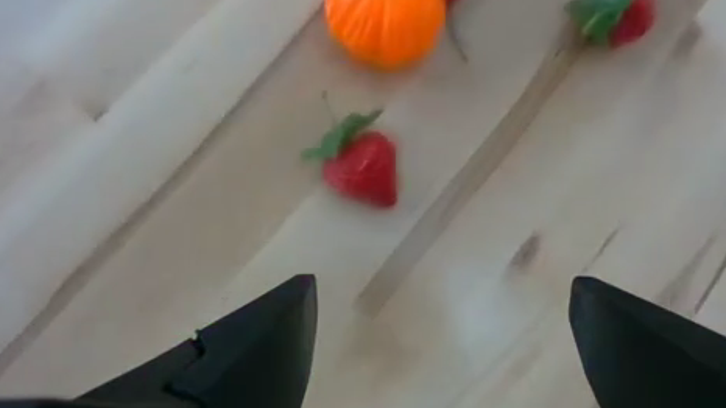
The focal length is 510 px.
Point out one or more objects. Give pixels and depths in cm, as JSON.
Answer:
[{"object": "orange toy fruit", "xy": [384, 2], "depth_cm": 20.0}]

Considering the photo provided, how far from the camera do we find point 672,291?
0.754ft

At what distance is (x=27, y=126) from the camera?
0.22 m

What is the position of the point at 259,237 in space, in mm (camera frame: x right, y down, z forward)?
(-44, 14, 220)

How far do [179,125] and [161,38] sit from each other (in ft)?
0.13

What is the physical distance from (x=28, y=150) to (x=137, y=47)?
0.202ft

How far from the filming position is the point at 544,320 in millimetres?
224

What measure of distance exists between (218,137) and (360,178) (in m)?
0.07

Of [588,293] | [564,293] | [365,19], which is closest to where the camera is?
[588,293]

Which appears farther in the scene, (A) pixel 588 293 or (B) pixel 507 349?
(B) pixel 507 349

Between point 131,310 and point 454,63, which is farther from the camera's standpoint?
point 454,63

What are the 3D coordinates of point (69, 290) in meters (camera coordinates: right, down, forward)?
(-0.119, 0.035, 0.212)

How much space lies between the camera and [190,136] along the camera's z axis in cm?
22.3

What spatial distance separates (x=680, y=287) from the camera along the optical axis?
0.23 m

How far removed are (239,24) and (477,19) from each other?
111 mm

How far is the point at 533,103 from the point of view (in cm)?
23.7

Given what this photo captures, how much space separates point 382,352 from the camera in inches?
8.54

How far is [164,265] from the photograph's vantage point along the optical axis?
216 millimetres
